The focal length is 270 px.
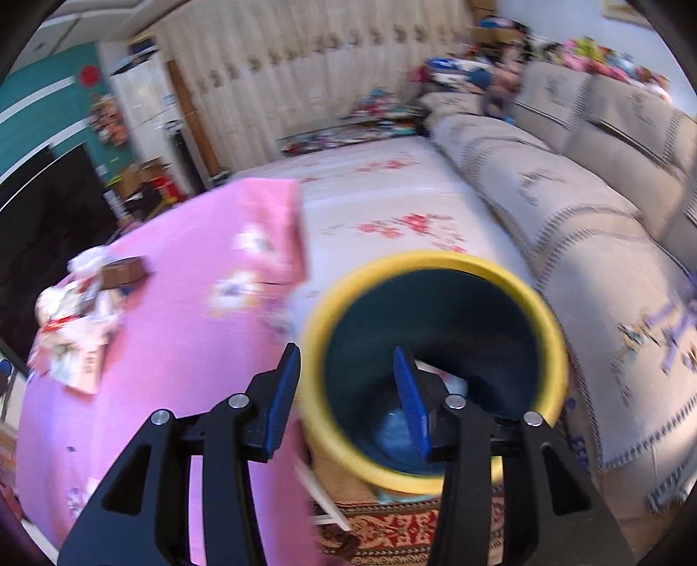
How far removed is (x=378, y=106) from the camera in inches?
82.03

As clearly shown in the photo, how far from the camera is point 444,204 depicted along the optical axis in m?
1.172

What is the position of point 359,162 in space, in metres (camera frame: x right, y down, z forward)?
(0.088, -0.844, 1.715)

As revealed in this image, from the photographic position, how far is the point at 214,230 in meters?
0.313

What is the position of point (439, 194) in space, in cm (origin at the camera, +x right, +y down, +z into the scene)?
(46.7, -45.3, 123.8)

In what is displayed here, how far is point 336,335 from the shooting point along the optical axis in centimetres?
25.8

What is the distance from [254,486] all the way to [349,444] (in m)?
0.076

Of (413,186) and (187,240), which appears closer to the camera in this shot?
(187,240)

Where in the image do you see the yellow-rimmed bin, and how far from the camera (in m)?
[436, 261], 0.270 m

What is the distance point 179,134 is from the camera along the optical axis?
1.695 meters

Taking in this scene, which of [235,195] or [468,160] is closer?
[235,195]

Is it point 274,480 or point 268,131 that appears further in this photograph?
point 268,131

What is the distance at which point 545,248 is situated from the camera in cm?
63.1

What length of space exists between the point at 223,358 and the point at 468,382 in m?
0.311

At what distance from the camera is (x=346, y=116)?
2.183 meters

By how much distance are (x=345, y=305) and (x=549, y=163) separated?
1.091 meters

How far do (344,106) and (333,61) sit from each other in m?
0.504

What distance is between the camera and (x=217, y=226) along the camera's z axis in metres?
0.317
